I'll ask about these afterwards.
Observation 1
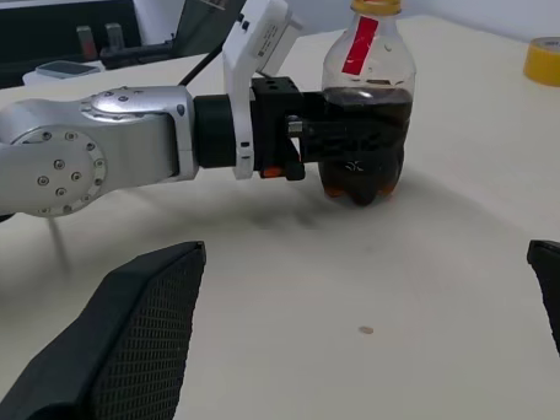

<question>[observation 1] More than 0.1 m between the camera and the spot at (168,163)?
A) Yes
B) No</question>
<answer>A</answer>
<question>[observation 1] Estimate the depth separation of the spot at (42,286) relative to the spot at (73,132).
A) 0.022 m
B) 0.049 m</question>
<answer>B</answer>
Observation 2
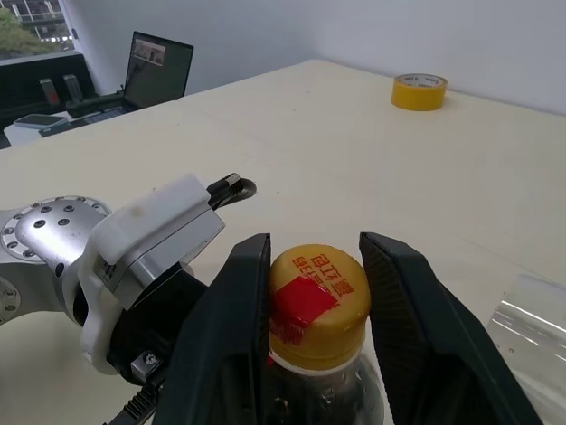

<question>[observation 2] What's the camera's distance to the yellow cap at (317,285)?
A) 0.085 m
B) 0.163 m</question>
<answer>A</answer>
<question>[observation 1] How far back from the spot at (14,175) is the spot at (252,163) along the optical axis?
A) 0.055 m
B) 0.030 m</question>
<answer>A</answer>
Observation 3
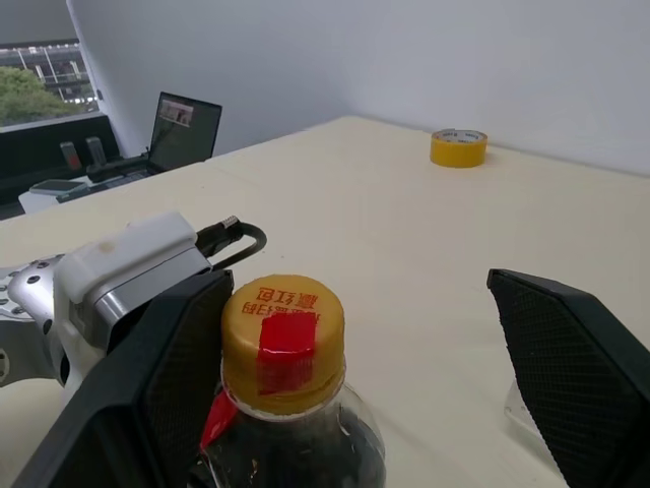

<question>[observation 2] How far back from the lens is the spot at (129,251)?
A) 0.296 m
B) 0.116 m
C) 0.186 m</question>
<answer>B</answer>
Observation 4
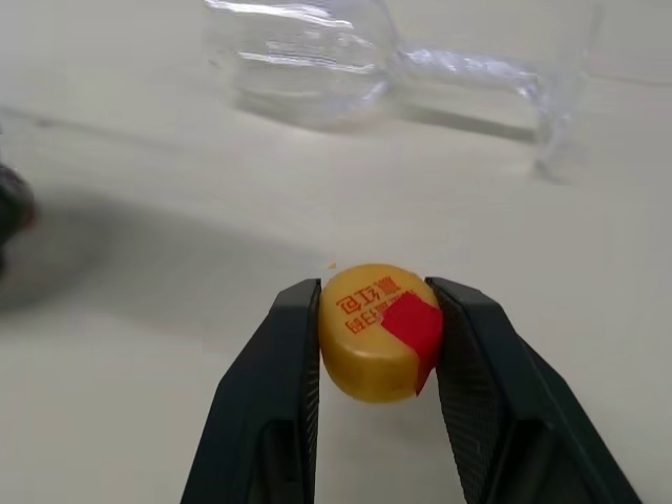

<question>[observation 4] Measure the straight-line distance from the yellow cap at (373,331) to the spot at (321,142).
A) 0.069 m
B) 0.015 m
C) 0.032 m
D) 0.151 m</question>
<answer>D</answer>
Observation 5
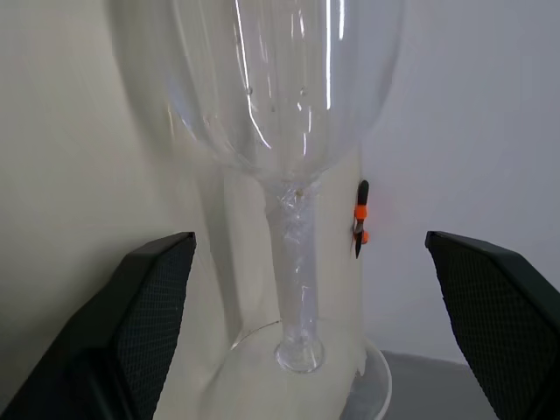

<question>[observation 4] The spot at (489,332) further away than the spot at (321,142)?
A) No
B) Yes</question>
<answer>A</answer>
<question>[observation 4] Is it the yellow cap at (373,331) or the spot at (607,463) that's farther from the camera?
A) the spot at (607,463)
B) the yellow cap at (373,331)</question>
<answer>B</answer>
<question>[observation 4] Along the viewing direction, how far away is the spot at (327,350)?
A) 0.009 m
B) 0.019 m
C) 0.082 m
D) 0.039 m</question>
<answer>C</answer>
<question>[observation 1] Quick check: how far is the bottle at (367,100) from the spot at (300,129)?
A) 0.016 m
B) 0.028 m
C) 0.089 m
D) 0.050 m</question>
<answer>D</answer>
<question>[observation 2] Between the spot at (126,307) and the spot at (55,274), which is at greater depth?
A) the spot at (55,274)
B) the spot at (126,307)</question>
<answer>A</answer>
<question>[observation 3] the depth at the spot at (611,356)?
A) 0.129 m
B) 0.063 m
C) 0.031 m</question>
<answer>B</answer>
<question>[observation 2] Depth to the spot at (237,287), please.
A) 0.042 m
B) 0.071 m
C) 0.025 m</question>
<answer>B</answer>
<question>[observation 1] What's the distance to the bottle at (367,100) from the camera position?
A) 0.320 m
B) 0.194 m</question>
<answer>A</answer>
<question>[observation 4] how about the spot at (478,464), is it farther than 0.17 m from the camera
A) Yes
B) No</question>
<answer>B</answer>
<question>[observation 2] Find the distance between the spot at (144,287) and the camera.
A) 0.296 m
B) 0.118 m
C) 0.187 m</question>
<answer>B</answer>
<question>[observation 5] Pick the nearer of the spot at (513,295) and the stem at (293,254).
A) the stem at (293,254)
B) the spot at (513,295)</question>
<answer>B</answer>
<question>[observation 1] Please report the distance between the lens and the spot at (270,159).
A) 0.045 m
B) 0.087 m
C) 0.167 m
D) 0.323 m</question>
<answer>D</answer>
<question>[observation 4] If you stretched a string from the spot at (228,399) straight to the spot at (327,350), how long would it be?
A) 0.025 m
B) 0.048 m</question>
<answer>A</answer>
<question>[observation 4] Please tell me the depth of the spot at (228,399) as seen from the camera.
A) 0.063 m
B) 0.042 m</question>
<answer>A</answer>
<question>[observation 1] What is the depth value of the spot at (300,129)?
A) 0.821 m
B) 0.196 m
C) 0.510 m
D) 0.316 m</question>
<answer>D</answer>
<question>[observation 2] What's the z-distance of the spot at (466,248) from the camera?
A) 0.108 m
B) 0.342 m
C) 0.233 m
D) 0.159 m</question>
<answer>B</answer>
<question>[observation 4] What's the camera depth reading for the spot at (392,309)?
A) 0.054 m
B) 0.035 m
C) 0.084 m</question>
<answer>C</answer>
